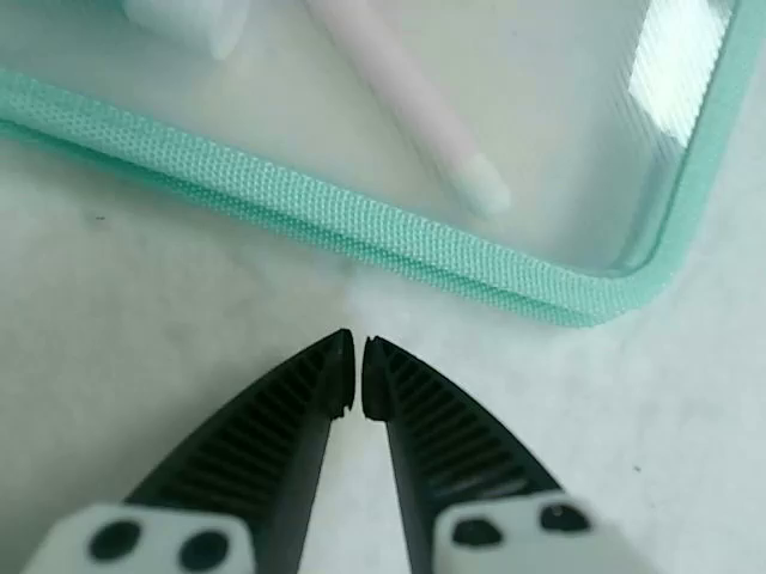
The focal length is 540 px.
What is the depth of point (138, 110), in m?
0.151
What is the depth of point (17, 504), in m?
0.144
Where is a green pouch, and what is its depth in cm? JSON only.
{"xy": [600, 104], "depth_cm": 16.6}
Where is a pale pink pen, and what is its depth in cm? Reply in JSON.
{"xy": [381, 60], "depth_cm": 15.6}
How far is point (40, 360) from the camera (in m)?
0.146
